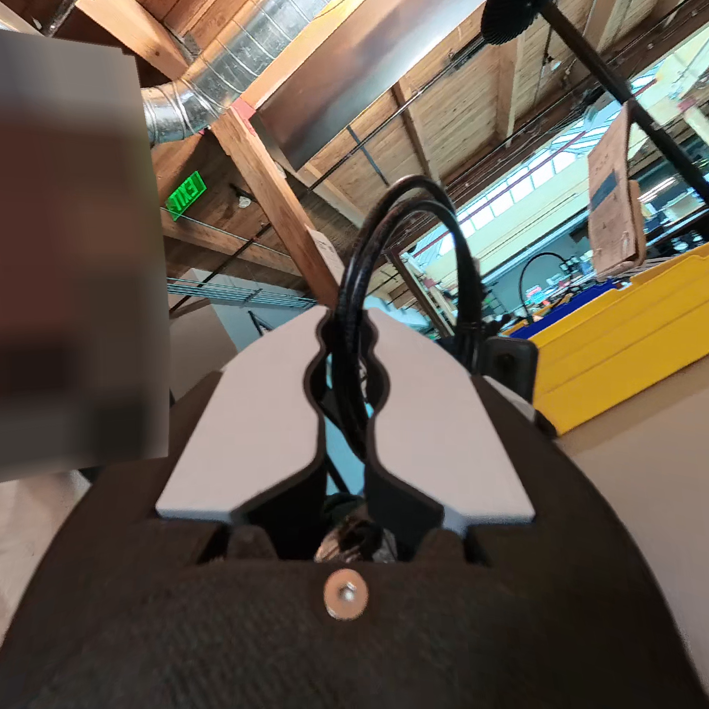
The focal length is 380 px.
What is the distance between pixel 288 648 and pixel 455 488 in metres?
0.037

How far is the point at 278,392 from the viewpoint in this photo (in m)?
0.090

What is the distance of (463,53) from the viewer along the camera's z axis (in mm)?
3138

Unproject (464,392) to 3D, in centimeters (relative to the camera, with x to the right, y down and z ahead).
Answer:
(2.6, 0.9, 9.2)

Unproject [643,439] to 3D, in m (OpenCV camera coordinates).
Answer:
(0.255, 0.073, 0.347)

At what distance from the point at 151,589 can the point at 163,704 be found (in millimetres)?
15

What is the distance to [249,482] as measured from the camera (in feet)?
0.231

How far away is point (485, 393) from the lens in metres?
0.092

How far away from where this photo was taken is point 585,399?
45.7 cm

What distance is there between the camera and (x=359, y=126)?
3898 mm

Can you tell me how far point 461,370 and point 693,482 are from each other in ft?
0.864

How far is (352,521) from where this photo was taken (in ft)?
1.206

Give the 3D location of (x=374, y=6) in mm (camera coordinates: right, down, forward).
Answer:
(112, -2075, 2123)

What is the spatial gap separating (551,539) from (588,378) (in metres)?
0.458

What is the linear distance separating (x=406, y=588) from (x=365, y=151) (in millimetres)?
4928

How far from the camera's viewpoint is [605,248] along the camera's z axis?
1181mm

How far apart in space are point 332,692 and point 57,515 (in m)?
0.346

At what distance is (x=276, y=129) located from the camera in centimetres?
237.4
